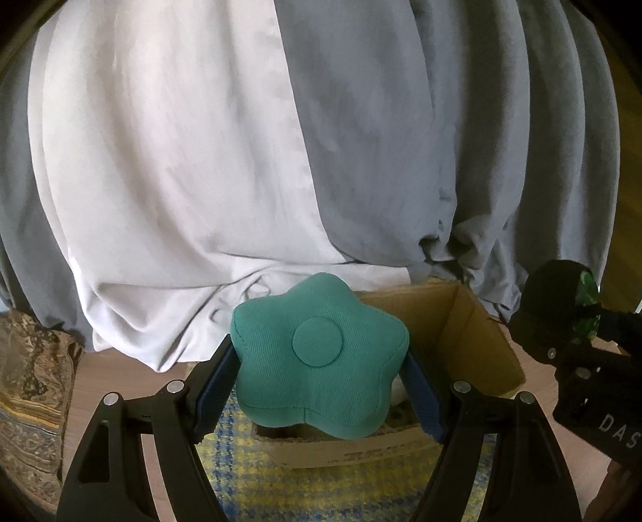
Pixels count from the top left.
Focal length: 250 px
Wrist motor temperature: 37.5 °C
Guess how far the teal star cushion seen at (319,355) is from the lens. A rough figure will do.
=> 0.09 metres
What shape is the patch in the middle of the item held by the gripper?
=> A circle
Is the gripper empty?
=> No, it isn't.
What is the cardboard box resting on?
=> The cardboard box is on a yellow and blue checked cloth.
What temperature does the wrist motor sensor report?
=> The wrist motor sensor reports 37.5 °C.
